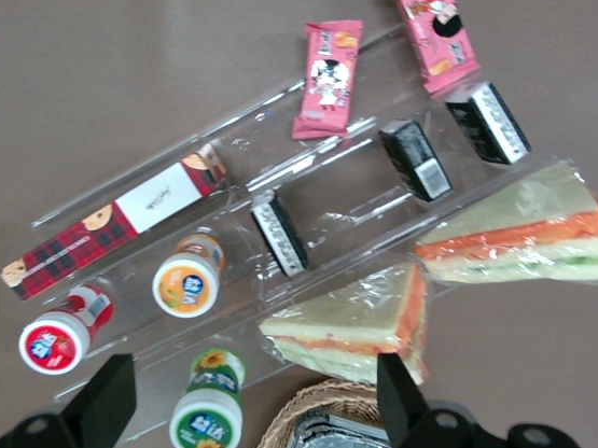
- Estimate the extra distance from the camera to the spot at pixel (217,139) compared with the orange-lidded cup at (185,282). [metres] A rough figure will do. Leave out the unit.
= 0.14
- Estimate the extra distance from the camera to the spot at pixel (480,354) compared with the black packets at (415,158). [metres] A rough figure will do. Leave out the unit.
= 0.21
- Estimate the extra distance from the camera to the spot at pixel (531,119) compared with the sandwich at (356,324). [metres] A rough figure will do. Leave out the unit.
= 0.19
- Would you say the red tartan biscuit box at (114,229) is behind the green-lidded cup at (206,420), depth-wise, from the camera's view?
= Yes.
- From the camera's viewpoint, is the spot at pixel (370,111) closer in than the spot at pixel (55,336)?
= No.
